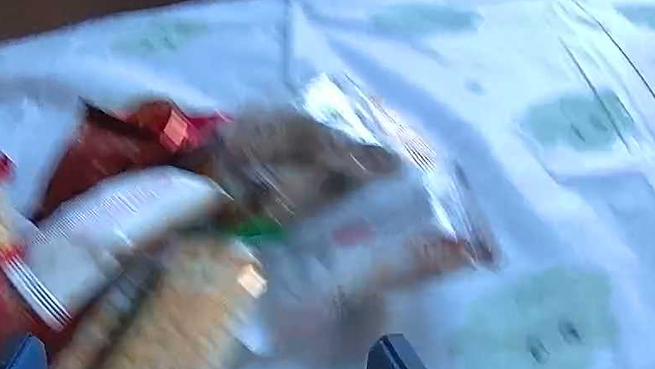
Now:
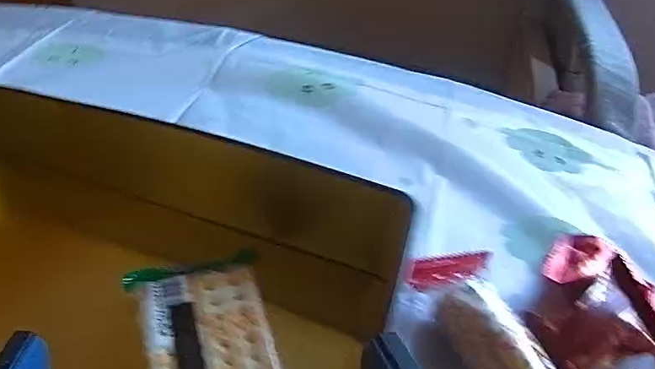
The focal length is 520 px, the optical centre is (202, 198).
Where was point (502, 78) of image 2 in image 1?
out of view
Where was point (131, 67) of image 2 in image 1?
out of view
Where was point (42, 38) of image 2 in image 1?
out of view
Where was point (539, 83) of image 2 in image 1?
out of view
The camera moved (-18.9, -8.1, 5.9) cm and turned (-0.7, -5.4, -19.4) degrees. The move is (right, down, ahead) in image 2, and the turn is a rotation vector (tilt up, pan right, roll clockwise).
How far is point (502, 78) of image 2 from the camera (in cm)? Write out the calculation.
In image 1: out of view, so can't triangulate
Estimated depth ≈ 113.1 cm
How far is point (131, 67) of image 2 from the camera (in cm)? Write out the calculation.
In image 1: out of view, so can't triangulate
Estimated depth ≈ 38.9 cm
